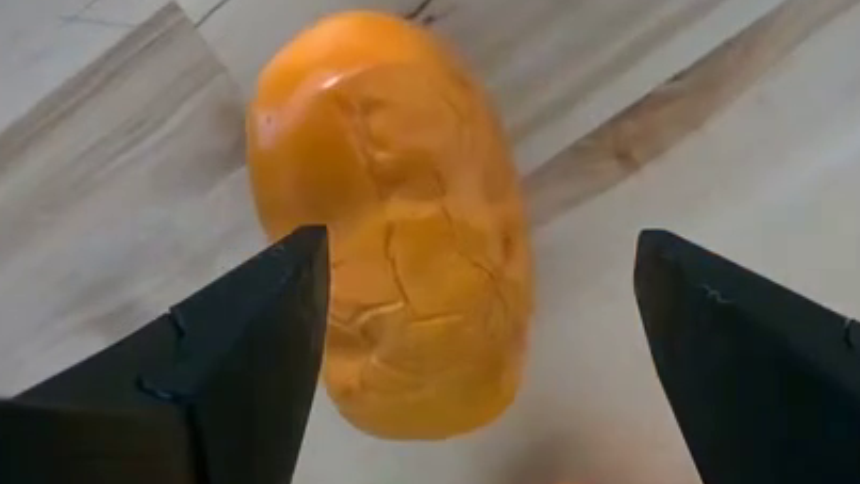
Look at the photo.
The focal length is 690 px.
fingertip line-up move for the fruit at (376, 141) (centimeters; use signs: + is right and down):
(-1.7, -1.4)
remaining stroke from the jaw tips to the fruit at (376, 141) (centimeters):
2.1
